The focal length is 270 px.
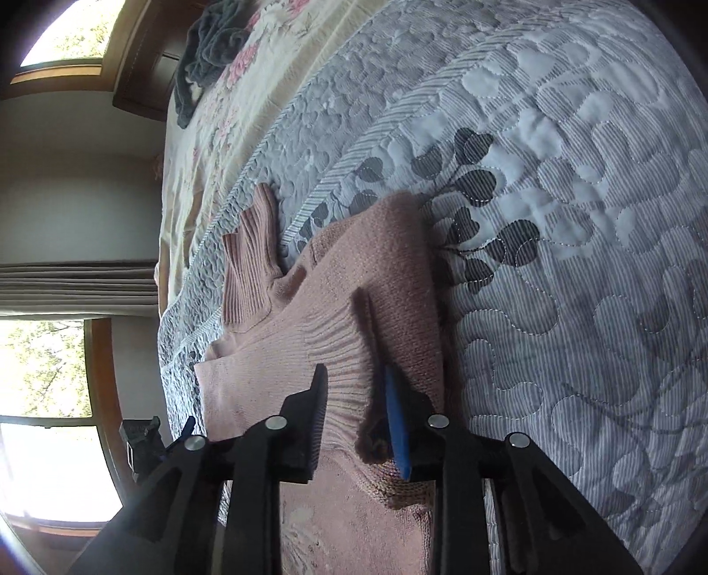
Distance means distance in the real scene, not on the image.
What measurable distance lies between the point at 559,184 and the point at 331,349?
0.505 feet

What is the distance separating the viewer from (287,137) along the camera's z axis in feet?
0.88

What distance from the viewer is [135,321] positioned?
1213mm

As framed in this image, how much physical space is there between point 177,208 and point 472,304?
0.91 m

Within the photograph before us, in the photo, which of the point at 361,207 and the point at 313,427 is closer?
the point at 313,427

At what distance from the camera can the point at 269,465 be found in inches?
2.49

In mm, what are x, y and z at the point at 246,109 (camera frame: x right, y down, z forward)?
(-201, -358, 385)

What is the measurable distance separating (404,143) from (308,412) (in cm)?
15.2

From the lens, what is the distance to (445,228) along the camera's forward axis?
13.1 centimetres

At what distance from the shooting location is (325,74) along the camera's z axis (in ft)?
0.67

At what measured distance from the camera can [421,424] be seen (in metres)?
0.08

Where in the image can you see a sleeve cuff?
(340,354)

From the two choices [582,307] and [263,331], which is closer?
[582,307]

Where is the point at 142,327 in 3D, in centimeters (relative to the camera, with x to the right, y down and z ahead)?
(-124.6, 15.4, 123.7)

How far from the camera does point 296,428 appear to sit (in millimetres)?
81

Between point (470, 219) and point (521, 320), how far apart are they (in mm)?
54

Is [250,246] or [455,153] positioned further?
[250,246]

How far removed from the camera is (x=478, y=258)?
116 millimetres
